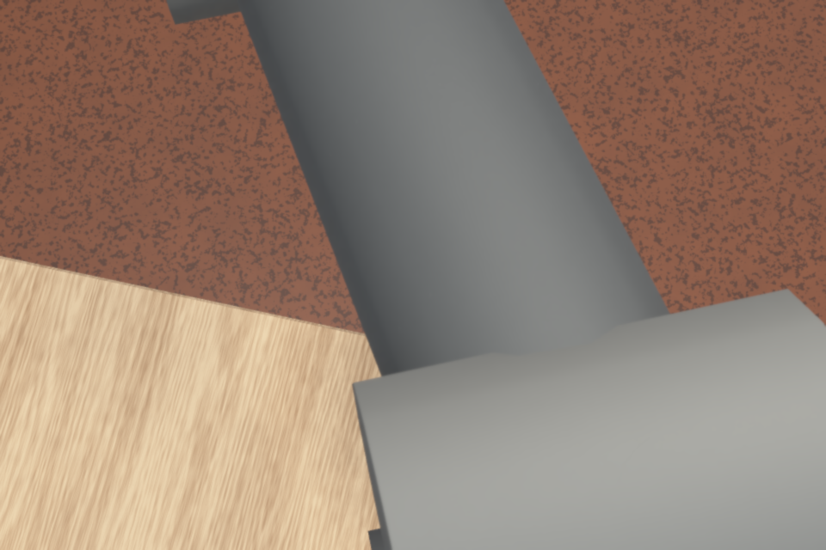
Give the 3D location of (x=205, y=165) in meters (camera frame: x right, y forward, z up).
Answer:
(-0.224, 1.664, 0.118)

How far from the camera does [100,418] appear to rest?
2.840 ft

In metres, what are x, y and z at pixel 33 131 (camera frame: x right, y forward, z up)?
(-0.413, 1.675, 0.156)

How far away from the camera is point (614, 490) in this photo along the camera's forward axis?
0.29m

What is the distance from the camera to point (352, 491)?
85.3 cm

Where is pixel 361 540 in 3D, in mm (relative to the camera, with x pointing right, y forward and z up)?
(-28, 845, -145)

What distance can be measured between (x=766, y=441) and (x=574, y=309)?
0.05 m

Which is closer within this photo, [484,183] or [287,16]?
[484,183]

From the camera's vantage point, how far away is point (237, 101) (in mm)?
1687

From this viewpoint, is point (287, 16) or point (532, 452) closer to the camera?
point (532, 452)

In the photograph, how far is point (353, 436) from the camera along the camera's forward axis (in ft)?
2.83

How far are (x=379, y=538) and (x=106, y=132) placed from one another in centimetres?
105.5

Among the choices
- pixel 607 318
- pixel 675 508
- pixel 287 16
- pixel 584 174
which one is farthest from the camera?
pixel 287 16

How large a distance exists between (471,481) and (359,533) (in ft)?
1.85

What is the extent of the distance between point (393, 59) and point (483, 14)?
0.096 ft

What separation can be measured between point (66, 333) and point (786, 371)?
0.64 metres

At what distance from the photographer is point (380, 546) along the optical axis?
701 mm

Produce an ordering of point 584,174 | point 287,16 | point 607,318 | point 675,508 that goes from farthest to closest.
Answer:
point 287,16, point 584,174, point 607,318, point 675,508

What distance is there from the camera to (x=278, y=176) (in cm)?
166.0

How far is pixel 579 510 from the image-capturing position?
29.0 cm

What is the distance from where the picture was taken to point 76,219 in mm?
1644

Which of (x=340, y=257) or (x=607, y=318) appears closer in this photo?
(x=607, y=318)
